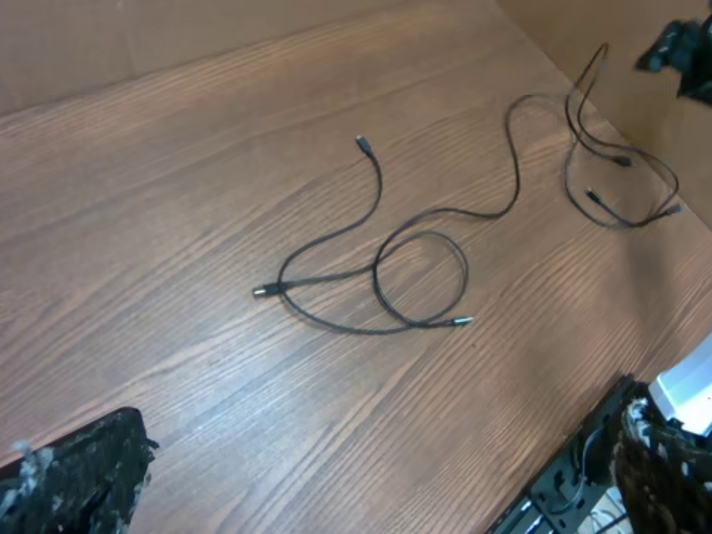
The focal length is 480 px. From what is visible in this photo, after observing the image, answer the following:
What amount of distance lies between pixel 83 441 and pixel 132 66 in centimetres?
72.1

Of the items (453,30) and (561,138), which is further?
(453,30)

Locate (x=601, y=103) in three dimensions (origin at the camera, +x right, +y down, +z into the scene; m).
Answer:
(0.490, -0.327, 0.924)

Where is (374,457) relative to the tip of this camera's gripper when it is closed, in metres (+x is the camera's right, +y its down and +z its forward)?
(0.016, 0.184, 0.454)

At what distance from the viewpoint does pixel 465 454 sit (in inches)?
22.65

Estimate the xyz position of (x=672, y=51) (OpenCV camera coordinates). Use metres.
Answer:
(0.400, -0.273, 0.577)

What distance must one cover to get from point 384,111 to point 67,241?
486 mm

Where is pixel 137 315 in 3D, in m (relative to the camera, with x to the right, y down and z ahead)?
(-0.244, 0.054, 0.557)

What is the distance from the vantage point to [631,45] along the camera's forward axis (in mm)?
832

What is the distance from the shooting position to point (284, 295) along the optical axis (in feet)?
1.99

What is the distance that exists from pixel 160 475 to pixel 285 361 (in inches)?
6.67

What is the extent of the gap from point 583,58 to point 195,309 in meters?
0.85

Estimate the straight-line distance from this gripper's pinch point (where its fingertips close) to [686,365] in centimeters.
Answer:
48.0

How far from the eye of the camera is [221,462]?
0.51 m

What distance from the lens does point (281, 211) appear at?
2.158 ft

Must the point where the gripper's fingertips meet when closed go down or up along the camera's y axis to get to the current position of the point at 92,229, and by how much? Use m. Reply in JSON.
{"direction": "up", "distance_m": 0.078}

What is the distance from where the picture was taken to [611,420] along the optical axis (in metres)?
0.60

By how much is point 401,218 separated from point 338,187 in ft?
0.33

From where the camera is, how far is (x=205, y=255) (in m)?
0.60

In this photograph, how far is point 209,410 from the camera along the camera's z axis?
0.53m

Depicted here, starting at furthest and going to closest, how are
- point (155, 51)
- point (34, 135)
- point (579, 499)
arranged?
point (155, 51) → point (34, 135) → point (579, 499)

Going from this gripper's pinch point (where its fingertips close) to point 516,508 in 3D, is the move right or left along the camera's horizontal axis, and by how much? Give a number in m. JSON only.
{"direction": "right", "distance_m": 0.183}

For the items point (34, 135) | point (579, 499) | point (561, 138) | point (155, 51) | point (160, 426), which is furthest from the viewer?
point (561, 138)

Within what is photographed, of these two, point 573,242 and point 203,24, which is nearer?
point 203,24

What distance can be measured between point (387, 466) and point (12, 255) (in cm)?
47.8

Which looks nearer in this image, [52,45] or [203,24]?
[52,45]

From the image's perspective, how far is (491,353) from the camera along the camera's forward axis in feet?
2.11
